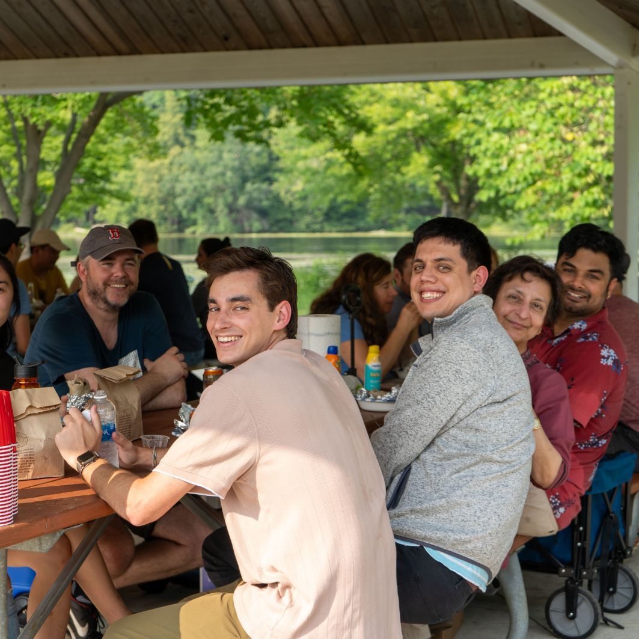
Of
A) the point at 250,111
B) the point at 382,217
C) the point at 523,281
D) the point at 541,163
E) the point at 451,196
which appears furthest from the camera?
the point at 382,217

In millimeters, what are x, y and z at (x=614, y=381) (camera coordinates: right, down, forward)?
(1110, 233, 3201)

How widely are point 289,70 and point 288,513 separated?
5243mm

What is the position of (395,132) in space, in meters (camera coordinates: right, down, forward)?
(2.14, -5.24, 23.80)

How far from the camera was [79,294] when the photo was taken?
11.3ft

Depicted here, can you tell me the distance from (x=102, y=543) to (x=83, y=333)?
0.78 metres

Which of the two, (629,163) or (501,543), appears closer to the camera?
(501,543)

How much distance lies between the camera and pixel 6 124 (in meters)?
14.8

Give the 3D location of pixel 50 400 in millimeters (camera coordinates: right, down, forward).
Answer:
(-676, 204, 2139)

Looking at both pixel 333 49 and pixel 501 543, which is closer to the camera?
pixel 501 543

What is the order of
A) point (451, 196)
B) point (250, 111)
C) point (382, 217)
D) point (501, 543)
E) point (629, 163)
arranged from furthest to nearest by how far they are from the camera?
point (382, 217)
point (451, 196)
point (250, 111)
point (629, 163)
point (501, 543)

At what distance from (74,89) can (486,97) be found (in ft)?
39.5

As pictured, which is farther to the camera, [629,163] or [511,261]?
[629,163]

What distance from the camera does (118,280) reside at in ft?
11.2

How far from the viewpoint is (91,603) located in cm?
296

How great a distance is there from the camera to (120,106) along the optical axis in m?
14.0

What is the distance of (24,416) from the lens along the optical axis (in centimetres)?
211

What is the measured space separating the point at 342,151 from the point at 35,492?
13263 mm

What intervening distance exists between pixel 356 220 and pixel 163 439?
32.6 metres

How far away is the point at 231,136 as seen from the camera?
125 ft

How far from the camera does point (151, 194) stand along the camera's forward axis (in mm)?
36812

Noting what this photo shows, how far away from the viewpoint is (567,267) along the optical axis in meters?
3.67

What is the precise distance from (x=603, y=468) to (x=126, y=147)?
16311 millimetres
